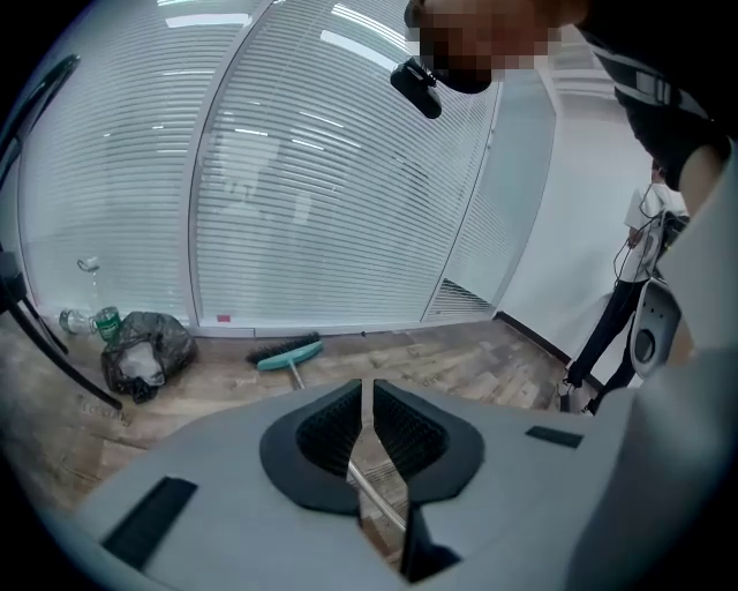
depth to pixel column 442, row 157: 23 in
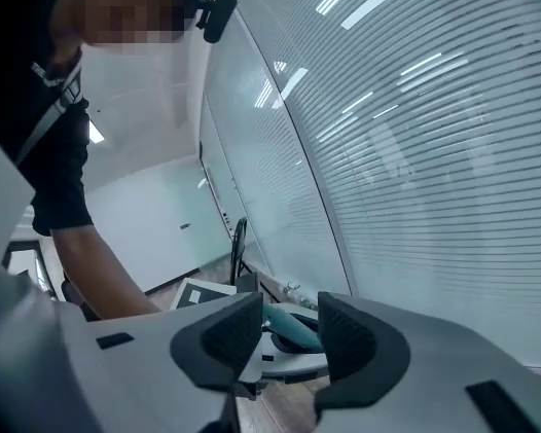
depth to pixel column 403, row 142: 12 in
